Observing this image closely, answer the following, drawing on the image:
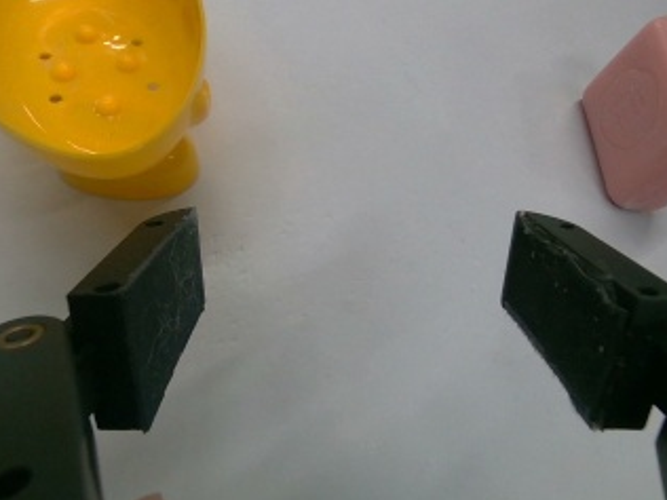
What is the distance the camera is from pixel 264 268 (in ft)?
0.536

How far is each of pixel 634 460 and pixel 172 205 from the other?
188 mm

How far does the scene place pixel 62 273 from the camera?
14.7cm

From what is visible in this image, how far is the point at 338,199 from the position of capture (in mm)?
185

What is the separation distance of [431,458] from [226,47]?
7.56 inches

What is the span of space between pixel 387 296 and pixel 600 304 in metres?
0.096

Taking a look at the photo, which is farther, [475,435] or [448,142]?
[448,142]

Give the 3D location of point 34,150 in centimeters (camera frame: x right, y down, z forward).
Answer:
(-7.6, -2.5, 11.4)

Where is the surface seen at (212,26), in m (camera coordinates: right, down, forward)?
(-0.058, -0.107, 0.217)

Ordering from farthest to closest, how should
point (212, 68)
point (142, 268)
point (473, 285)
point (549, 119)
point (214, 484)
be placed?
point (549, 119)
point (212, 68)
point (473, 285)
point (214, 484)
point (142, 268)

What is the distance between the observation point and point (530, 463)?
0.152 meters

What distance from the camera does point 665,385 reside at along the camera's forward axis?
74 millimetres

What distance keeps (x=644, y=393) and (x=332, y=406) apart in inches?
3.57

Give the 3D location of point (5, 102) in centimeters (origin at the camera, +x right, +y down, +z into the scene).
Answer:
(-9.9, -4.5, 13.6)

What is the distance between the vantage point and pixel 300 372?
5.84 inches

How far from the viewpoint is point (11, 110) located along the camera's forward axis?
0.445 ft

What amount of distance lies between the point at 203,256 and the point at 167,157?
0.036 metres

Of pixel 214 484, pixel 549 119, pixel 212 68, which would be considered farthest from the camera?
pixel 549 119

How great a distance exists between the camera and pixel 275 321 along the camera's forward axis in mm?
155

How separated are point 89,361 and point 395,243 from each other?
0.416ft

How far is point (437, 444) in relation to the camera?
5.81 inches

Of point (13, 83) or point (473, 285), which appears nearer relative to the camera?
point (13, 83)

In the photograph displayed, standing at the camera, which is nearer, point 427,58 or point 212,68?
point 212,68
